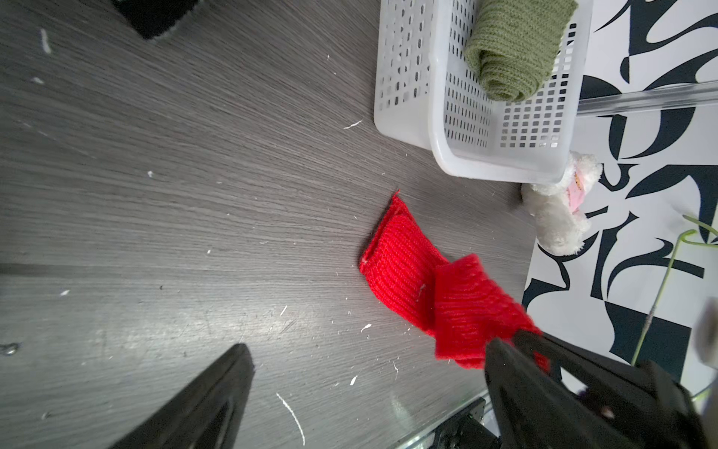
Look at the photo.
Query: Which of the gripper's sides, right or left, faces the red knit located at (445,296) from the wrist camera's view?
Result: right
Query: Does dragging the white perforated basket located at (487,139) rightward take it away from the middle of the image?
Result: yes
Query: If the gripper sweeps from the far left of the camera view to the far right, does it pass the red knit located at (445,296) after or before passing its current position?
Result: after
